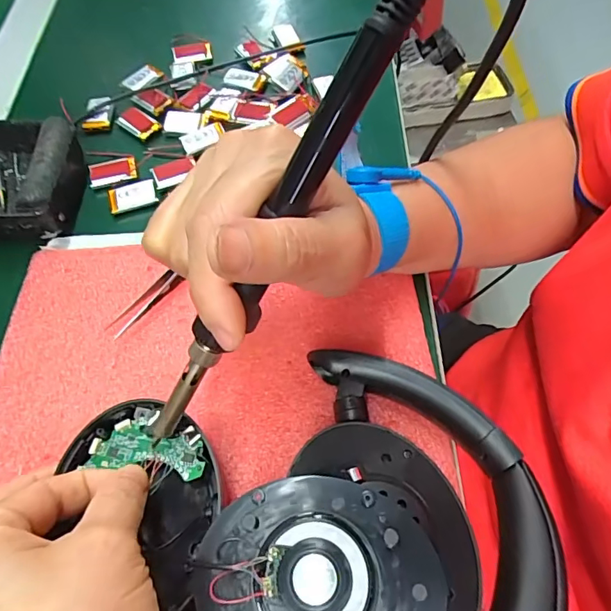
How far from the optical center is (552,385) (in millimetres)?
244

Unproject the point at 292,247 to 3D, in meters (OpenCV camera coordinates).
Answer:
(-0.004, -0.017, 0.147)

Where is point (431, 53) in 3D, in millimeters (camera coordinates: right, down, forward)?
(140, -280, 543)

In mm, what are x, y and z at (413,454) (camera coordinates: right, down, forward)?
(46, 63, 204)

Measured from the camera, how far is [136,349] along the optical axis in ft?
0.853

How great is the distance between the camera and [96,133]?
0.353m

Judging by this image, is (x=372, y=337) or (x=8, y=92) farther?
(x=8, y=92)

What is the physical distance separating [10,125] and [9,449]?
8.52 inches

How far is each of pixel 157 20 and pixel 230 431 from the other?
0.983 m

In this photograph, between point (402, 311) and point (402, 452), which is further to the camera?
point (402, 311)

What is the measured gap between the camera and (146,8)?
911 mm

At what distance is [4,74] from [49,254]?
49.53 inches

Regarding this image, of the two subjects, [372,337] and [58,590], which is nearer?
[58,590]

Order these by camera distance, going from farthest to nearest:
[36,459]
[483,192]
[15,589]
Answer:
1. [483,192]
2. [36,459]
3. [15,589]

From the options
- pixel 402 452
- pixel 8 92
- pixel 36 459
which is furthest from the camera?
pixel 8 92

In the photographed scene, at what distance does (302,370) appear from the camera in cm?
25.2

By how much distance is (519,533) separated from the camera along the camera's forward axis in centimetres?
19.1

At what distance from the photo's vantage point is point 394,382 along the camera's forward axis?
225 mm

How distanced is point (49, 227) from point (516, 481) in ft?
0.952

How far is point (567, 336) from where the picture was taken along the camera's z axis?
0.244m

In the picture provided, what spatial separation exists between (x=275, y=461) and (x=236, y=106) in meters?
0.256

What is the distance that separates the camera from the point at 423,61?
538mm

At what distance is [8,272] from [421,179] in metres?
0.261
